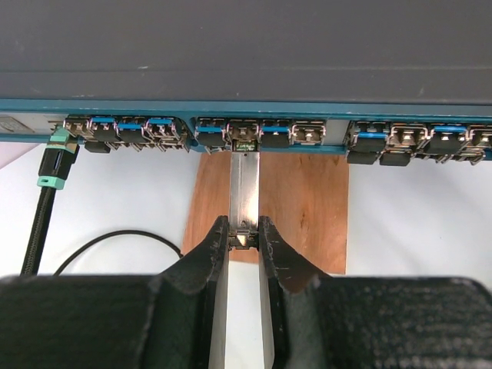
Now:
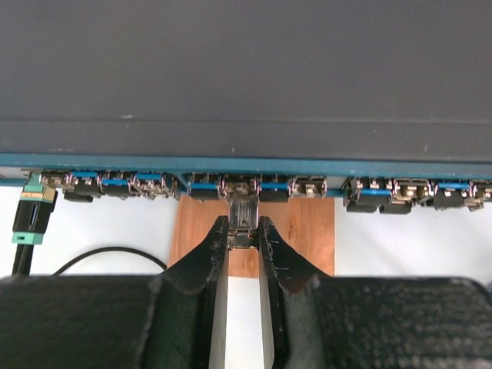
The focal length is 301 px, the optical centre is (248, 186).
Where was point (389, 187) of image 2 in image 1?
[386, 131]
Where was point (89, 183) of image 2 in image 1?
[107, 128]
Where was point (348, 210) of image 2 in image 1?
[348, 160]
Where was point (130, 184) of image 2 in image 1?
[143, 129]
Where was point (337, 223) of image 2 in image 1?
[350, 213]
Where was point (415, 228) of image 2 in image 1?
[431, 221]
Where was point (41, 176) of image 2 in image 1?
[65, 122]
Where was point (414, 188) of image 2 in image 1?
[411, 132]
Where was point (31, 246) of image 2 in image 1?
[53, 189]
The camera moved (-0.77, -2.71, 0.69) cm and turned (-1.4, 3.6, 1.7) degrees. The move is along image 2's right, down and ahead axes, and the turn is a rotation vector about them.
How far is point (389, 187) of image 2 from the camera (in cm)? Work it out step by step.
Match in image 1: (386, 131)
Lens distortion: small
Corrected for the turn = (386, 131) rotated by (1.4, -3.6, -1.7) degrees = (363, 121)
Shift in y = 121 - 187 = -66 px
Pixels from centre = 121 - 186 = -65 px
Depth = (focal length * move down - pixels from centre * move ahead) / shift = (301 * (-2.71) - (-65) * 0.69) / (-66) = (-815.71 - (-44.85)) / (-66) = -770.86 / (-66) = 11.7 cm
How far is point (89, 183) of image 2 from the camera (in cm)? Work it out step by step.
Match in image 1: (107, 128)
Lens distortion: small
Corrected for the turn = (107, 128) rotated by (1.4, -3.6, -1.7) degrees = (81, 123)
Shift in y = 123 - 183 = -60 px
Pixels from centre = 123 - 186 = -63 px
Depth = (focal length * move down - pixels from centre * move ahead) / shift = (301 * (-2.71) - (-63) * 0.69) / (-60) = (-815.71 - (-43.47)) / (-60) = -772.24 / (-60) = 12.9 cm
